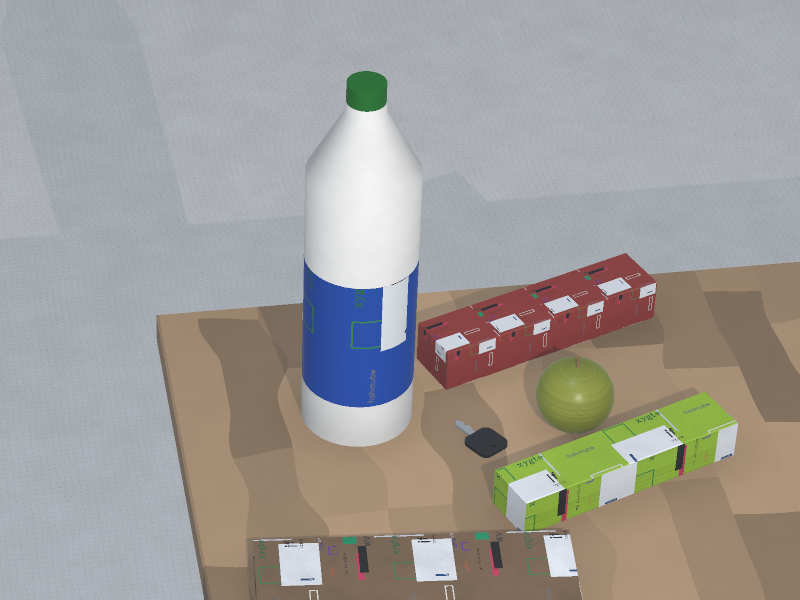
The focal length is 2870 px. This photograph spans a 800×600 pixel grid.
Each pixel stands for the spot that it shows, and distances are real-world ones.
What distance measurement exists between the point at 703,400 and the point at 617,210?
146.1cm

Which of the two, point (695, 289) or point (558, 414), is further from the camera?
point (695, 289)

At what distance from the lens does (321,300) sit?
7.125 feet

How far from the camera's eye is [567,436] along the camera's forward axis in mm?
2263

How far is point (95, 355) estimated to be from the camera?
3.42m

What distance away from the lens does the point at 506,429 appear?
7.440ft

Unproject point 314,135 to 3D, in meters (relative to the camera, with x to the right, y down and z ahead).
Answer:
(-0.114, -0.219, 3.812)

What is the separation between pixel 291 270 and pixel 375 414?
1355mm

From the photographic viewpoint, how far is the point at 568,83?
12.904 ft

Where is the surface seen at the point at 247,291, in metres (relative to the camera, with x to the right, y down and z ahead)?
(-0.188, -0.010, 3.535)

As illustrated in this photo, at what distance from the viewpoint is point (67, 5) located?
13.287 ft

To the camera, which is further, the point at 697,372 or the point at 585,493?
the point at 697,372

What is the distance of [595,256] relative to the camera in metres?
3.62

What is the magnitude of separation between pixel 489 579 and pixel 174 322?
1.326 feet

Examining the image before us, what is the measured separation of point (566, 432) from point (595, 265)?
184 mm

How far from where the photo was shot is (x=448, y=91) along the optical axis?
12.819ft

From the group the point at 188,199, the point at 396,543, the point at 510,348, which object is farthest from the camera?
the point at 188,199

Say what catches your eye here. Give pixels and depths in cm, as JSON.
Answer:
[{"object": "box", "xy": [535, 320], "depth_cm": 231.8}, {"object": "bottle", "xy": [360, 273], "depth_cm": 214.2}]
